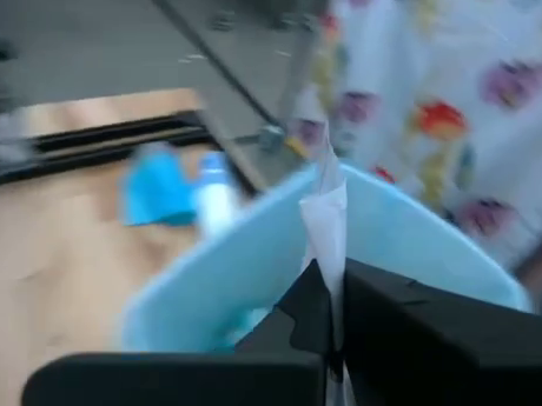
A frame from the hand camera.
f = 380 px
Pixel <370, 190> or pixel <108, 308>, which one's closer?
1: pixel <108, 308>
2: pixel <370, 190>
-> 2
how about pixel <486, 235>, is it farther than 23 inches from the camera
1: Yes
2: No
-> 1
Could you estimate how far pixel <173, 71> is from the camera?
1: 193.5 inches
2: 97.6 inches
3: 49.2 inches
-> 2
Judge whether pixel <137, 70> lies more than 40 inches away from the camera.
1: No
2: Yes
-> 2
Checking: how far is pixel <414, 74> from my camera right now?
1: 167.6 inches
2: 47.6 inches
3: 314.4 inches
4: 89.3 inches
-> 2
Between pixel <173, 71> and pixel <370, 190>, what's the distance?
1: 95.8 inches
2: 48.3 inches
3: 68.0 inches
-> 1
